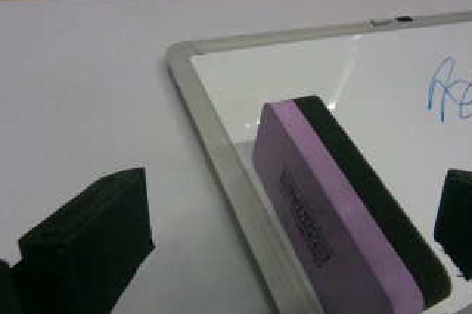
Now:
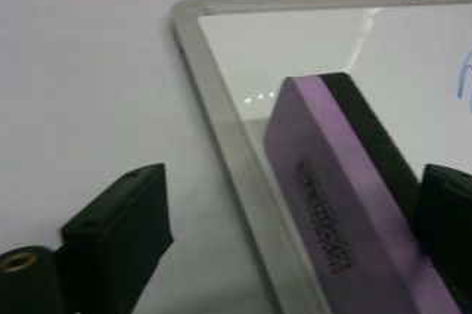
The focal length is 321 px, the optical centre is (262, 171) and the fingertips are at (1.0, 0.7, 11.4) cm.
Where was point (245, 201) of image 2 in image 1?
[239, 213]
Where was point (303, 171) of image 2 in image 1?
[285, 181]
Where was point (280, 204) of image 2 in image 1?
[270, 213]
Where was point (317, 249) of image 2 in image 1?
[304, 250]
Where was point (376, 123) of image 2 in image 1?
[343, 135]
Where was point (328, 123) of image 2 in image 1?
[301, 138]
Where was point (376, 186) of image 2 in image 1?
[344, 188]
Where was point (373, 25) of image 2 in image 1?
[349, 52]
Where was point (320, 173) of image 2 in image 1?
[298, 180]
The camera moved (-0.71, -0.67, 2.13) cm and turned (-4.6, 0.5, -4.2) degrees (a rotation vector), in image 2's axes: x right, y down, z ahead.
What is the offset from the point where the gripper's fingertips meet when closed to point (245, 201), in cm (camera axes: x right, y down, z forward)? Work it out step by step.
Match in image 1: (239, 213)
Lens distortion: small
With the camera's turn undone = (239, 213) rotated by (4.6, -0.5, 4.2) degrees = (234, 185)
Parallax in y = 185 - 201 = -16 px
Pixels from centre = 185 - 171 = 14 px
Depth = (focal length * move down - pixels from centre * move ahead) / parallax = (321 * (-0.67) - 14 * 2.13) / (-16) = (-215.07 - 29.82) / (-16) = -244.89 / (-16) = 15.3 cm
Right of the camera = (x - centre x) * depth / focal length = (245 - 262) * 15.3 / 321 = -0.8 cm
Down from the camera = (y - centre y) * depth / focal length = (201 - 171) * 15.3 / 321 = 1.4 cm
From the fingertips = (right, down, depth) - fingertips = (-0.8, 1.4, 15.3) - (1.0, 0.7, 11.4) = (-1.8, 0.7, 3.9) cm
Between the fingers? no
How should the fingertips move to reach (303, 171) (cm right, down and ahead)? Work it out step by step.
Match in image 1: (285, 181)
Lens distortion: small
With the camera's turn undone = (285, 181) rotated by (4.6, -0.5, 4.2) degrees = (282, 157)
Parallax in x = 282 - 303 = -21 px
Pixels from centre = 282 - 262 = 20 px
Depth = (focal length * move right - pixels from centre * move ahead) / parallax = (321 * (-0.71) - 20 * 2.13) / (-21) = (-227.91 - 42.6) / (-21) = -270.51 / (-21) = 12.9 cm
Right of the camera = (x - centre x) * depth / focal length = (303 - 262) * 12.9 / 321 = 1.6 cm
Down from the camera = (y - centre y) * depth / focal length = (171 - 171) * 12.9 / 321 = 0.0 cm
From the fingertips = (right, down, depth) - fingertips = (1.6, 0.0, 12.9) - (1.0, 0.7, 11.4) = (0.6, -0.7, 1.5) cm
Between the fingers? no
